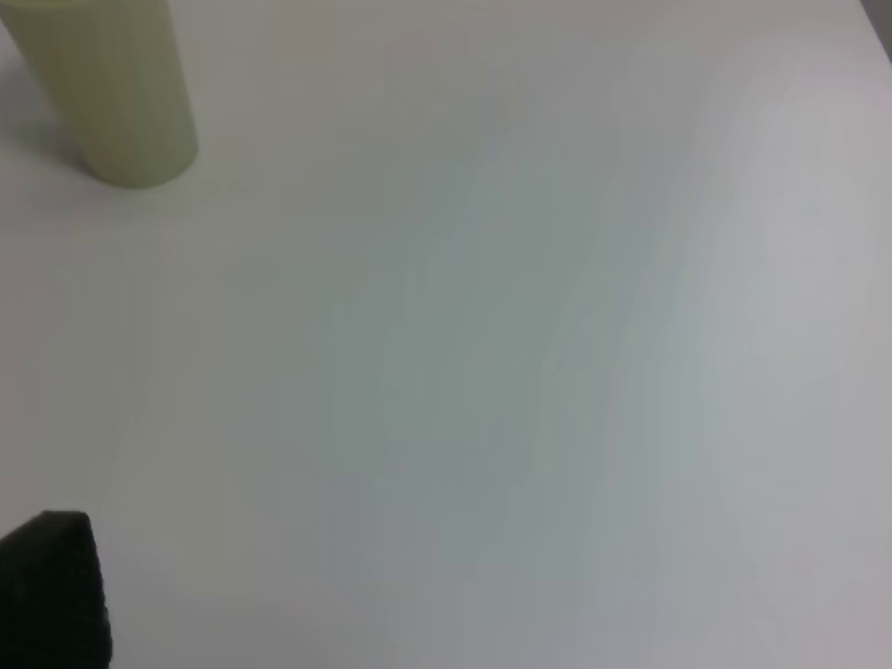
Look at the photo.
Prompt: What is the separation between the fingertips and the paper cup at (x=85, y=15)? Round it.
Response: 29 centimetres

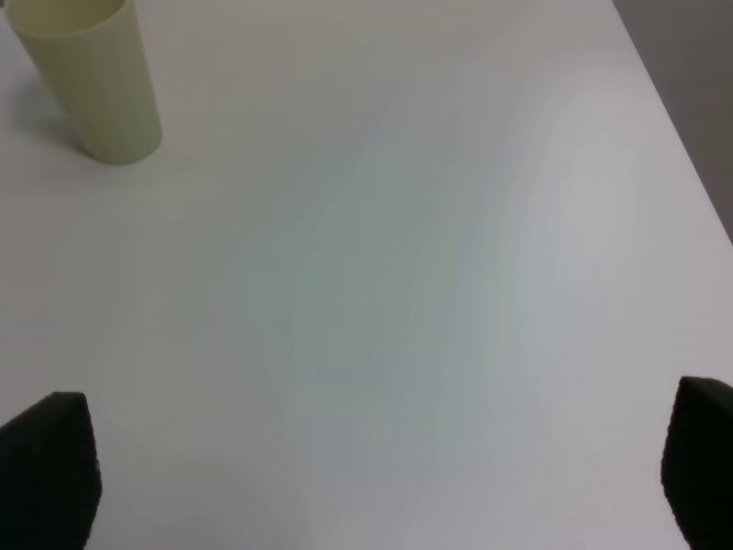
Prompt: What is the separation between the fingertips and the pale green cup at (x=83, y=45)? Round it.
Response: 29 centimetres

